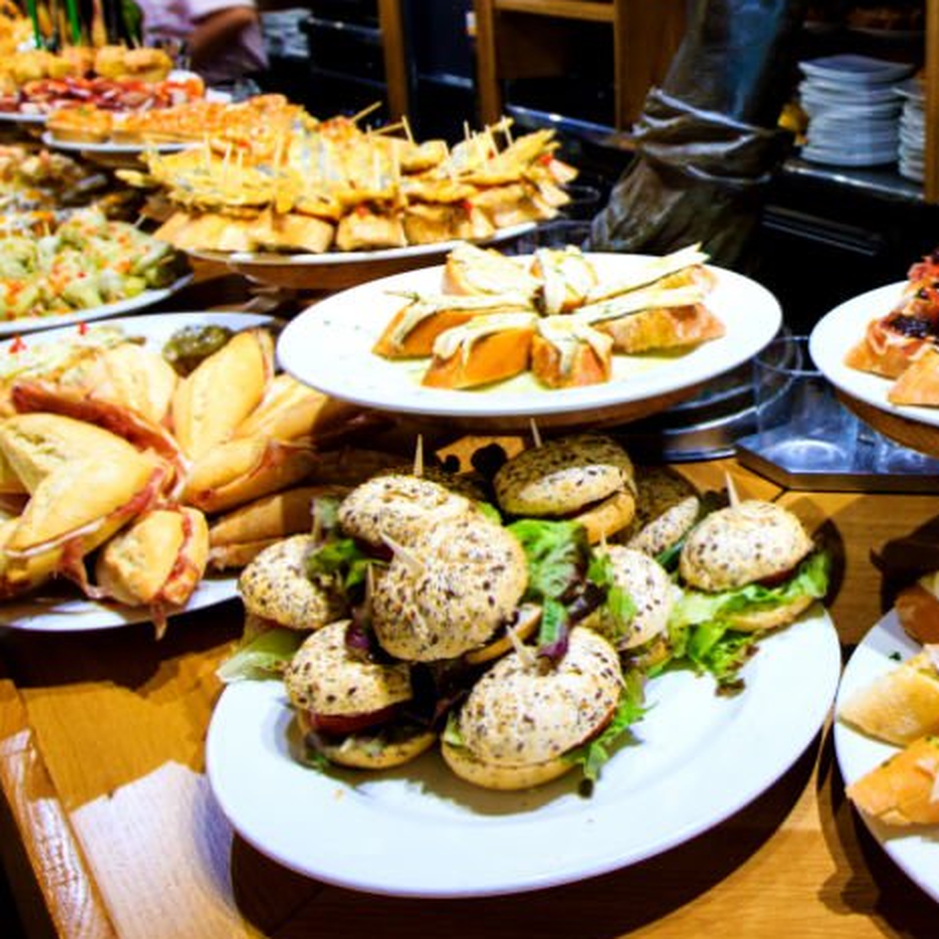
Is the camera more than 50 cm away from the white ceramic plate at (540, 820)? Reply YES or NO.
YES
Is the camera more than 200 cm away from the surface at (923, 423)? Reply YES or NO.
NO
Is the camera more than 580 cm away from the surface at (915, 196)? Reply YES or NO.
NO
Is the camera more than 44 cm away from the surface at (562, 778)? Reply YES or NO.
YES
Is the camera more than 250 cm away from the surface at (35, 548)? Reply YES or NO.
NO
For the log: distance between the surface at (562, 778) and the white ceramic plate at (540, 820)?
Around 3.5 cm
